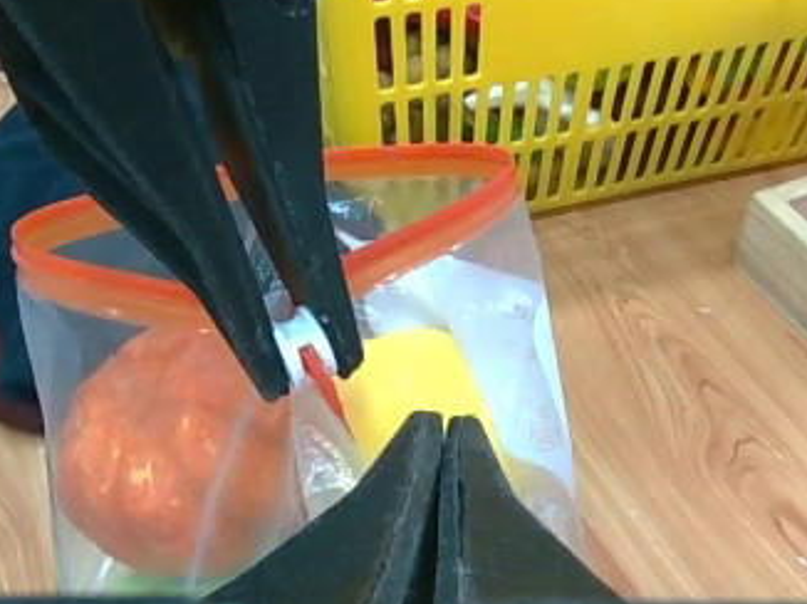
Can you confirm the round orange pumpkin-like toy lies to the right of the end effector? No
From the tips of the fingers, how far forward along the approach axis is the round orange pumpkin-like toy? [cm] ~5.1 cm
